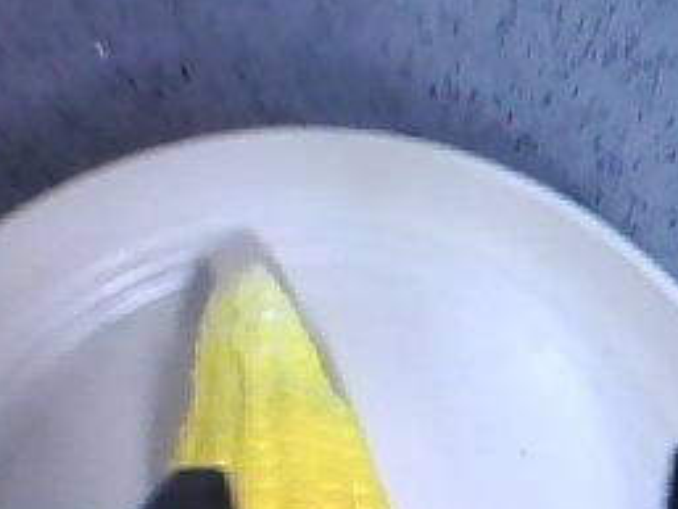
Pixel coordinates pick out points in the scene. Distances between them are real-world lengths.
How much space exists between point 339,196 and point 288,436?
57 millimetres

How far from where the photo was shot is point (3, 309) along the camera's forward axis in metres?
0.26

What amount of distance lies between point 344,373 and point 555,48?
8.9 cm

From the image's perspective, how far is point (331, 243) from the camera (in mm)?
275

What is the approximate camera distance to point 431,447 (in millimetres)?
269

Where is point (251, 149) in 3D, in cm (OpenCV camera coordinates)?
(-1.8, -2.2, 26.9)

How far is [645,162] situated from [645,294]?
36 millimetres

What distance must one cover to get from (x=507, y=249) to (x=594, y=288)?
2.0 cm

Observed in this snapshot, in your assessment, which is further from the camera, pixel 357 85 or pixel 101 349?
pixel 357 85

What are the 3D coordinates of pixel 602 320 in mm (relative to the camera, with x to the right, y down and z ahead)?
(55, 14, 269)

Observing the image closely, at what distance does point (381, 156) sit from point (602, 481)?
81 millimetres

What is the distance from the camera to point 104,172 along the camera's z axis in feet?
0.87

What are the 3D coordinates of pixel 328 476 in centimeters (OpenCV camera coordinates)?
(-0.2, 3.9, 23.4)

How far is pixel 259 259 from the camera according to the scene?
0.27 meters

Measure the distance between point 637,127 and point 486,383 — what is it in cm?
6.9

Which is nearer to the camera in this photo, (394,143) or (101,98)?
(394,143)

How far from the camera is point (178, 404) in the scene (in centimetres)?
27.0

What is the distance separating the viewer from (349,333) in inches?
10.76

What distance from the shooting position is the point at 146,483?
267 mm

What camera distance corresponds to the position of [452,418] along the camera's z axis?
27.0 centimetres
